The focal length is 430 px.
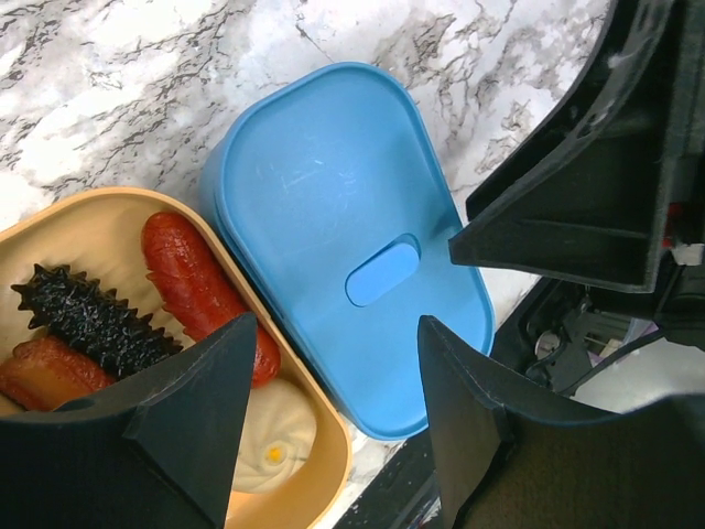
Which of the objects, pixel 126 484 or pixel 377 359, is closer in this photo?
pixel 126 484

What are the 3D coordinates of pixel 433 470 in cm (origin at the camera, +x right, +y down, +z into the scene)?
(5.9, 15.2, 32.5)

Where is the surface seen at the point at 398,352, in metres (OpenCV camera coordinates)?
(0.022, 0.043, 0.227)

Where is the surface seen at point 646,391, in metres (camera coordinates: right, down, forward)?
(0.324, 0.136, 0.477)

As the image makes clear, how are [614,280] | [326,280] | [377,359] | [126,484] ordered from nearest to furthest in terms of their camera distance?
[126,484]
[614,280]
[326,280]
[377,359]

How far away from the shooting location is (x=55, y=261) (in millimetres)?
179

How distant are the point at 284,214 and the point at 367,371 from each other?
0.090 meters

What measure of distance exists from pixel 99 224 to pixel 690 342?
1.217 ft

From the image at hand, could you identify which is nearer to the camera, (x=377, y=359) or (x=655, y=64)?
(x=655, y=64)

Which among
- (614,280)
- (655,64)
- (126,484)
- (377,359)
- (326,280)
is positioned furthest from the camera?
(377,359)

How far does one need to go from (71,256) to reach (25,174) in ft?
0.121

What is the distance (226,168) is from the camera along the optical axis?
16.6 centimetres

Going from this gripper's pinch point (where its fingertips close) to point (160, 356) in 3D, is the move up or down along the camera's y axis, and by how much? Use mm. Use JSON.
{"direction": "down", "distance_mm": 19}

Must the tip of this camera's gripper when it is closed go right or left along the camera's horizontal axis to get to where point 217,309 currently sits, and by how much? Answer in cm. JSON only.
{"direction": "left", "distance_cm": 5.5}

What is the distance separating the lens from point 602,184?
0.160 meters

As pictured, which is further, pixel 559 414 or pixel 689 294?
pixel 689 294

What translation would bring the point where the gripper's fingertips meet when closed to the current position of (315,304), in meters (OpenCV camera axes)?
(-0.012, -0.003, 0.048)

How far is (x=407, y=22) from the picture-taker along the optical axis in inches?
10.20

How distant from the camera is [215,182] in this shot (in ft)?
0.540

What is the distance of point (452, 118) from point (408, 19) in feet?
0.218

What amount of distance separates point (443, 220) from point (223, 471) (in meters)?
0.164

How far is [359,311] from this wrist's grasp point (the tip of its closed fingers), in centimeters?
6.2

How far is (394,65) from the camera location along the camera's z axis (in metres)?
0.259

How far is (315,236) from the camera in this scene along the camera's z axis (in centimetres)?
19.3

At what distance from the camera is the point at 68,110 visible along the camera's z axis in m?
0.180

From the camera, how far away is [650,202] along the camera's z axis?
15.0cm
